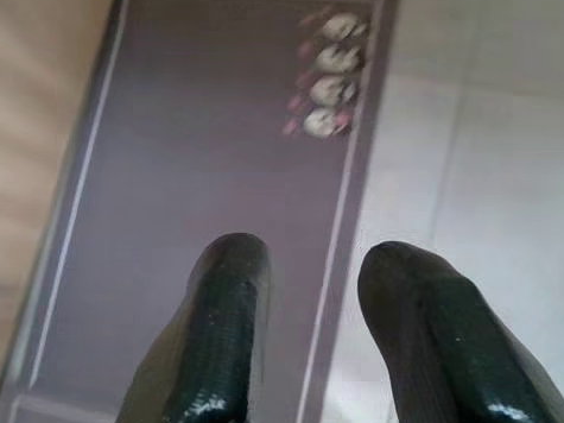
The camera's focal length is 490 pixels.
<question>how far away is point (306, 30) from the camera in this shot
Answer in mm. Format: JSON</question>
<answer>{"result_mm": 726}</answer>
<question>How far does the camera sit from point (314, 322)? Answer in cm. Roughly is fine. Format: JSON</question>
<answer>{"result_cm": 64}</answer>
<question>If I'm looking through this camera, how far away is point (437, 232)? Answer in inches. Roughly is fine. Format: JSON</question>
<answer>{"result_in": 25}</answer>
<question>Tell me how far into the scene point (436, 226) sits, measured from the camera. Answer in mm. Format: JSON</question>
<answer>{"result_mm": 642}</answer>
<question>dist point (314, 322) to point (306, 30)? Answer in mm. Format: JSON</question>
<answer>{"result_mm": 430}</answer>
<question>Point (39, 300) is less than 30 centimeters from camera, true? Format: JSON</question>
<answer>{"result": false}</answer>
